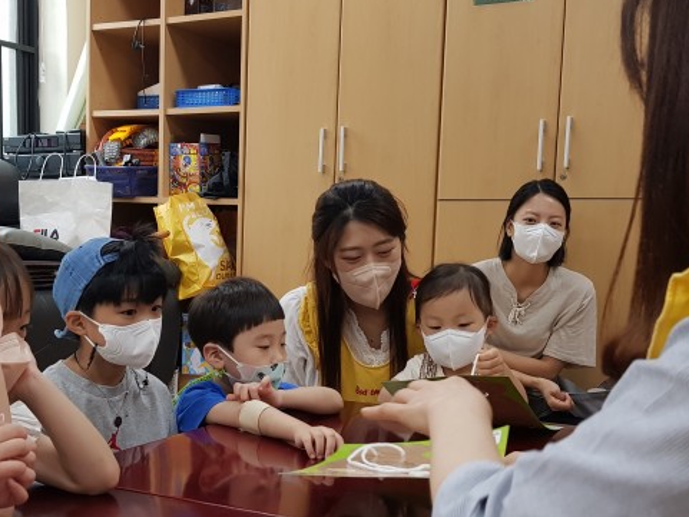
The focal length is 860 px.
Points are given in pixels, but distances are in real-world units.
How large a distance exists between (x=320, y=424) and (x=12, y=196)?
266 centimetres

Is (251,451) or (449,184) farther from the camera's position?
(449,184)

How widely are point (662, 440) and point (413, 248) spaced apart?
2787mm

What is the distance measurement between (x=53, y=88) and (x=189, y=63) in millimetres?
1098

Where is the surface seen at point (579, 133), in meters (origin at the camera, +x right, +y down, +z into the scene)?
(0.79, -0.41, 2.95)

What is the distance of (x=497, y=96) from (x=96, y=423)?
79.7 inches

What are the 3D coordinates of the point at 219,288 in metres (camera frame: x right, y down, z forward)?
(-0.25, 0.06, 1.70)

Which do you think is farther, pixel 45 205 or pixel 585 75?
pixel 45 205

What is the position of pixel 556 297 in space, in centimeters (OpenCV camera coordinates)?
(64, 12, 261)

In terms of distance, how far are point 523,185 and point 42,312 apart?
5.74 feet

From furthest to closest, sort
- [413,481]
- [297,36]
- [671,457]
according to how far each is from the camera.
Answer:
[297,36], [413,481], [671,457]

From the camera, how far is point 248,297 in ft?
5.33

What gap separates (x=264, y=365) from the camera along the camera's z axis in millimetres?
1591

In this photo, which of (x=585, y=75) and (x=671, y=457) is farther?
(x=585, y=75)

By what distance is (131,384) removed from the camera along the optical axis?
1630mm

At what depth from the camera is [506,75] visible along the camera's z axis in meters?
3.06

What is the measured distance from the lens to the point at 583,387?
112 inches

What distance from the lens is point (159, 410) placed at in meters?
1.67

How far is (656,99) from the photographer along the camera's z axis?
58cm

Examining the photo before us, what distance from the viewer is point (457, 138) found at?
3147mm

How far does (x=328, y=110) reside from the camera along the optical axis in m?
3.41

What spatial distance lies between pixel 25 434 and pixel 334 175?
271cm

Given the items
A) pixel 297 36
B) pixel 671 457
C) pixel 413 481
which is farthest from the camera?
pixel 297 36
